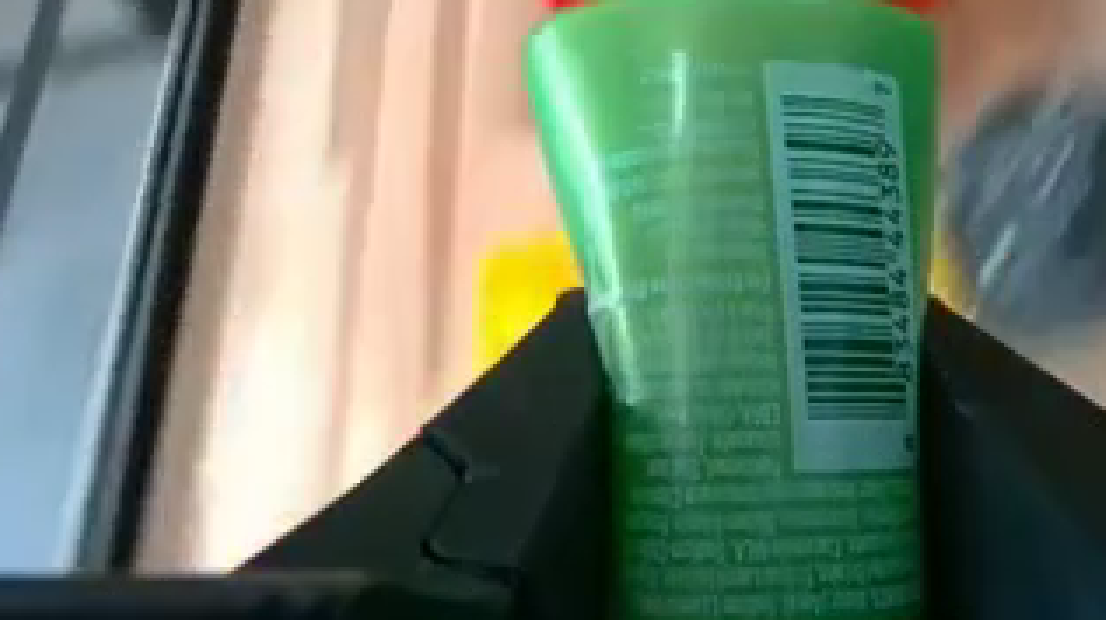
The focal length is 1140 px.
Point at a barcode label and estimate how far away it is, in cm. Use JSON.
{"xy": [831, 103], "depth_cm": 9.0}
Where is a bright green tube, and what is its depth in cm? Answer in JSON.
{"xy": [729, 96], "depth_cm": 8.9}
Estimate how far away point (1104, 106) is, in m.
0.418
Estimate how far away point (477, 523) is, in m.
0.064
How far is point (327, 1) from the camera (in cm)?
62.0
